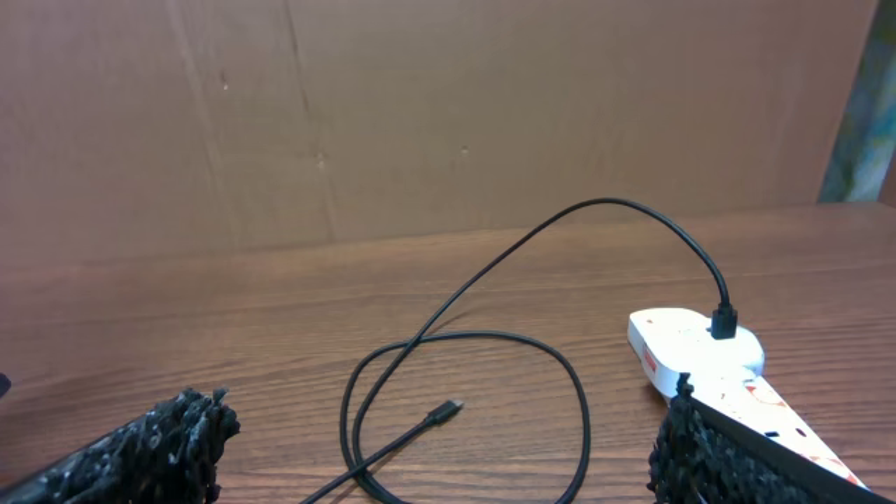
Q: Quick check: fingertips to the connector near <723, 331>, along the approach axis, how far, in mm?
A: I'd say 173 millimetres.
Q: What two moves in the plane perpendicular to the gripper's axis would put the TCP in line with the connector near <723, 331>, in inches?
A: Move the gripper 7.1 inches right and 3.8 inches down.
